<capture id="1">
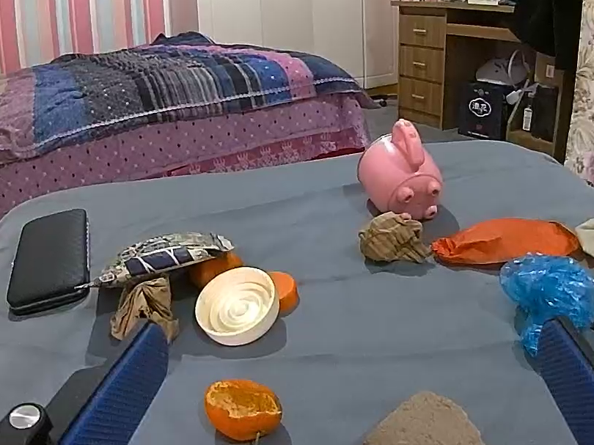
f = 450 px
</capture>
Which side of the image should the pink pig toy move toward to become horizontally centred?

left

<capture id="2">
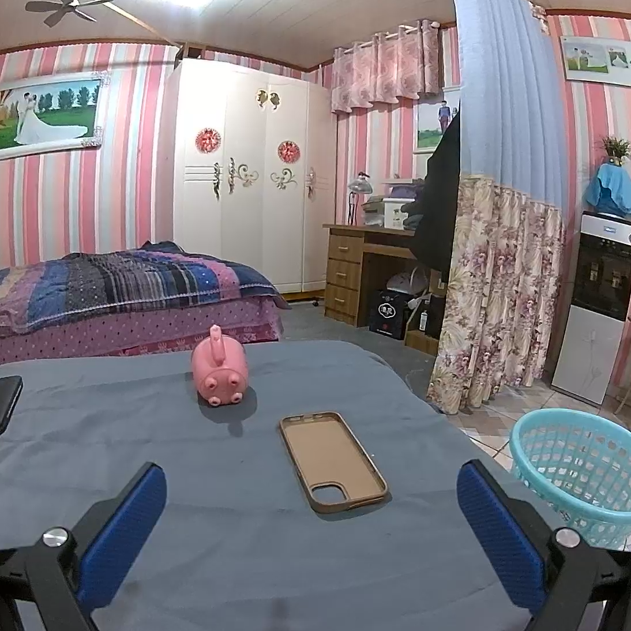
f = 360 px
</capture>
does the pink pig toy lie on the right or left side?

left

